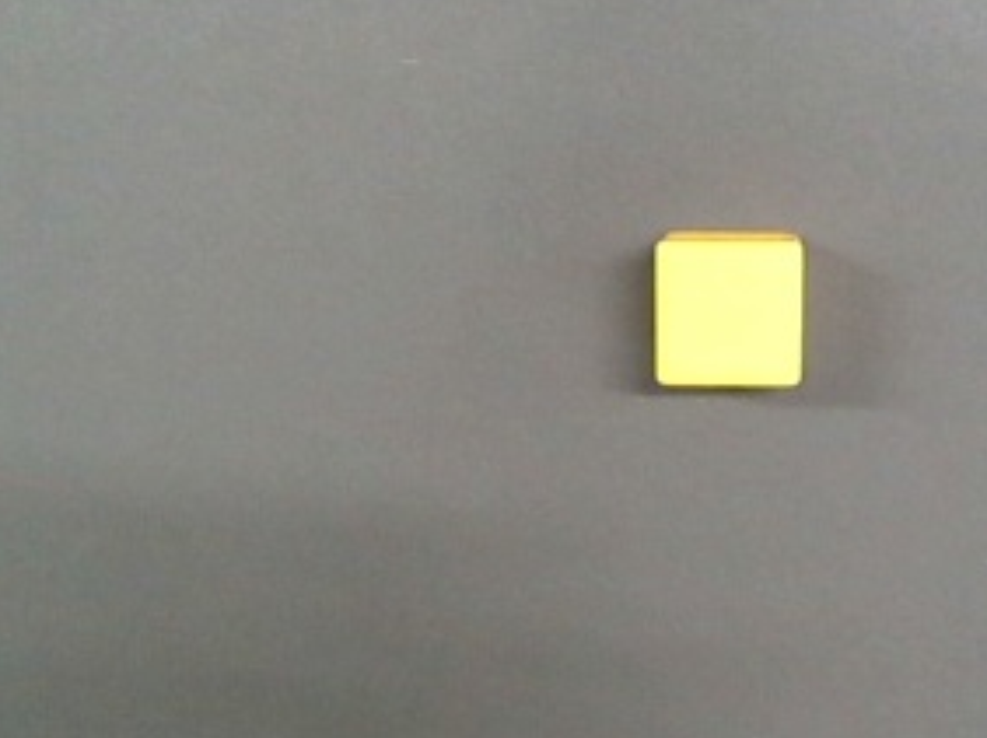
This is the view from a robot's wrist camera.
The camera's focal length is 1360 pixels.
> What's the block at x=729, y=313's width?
5.4 cm
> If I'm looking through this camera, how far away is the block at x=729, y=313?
46.5 cm
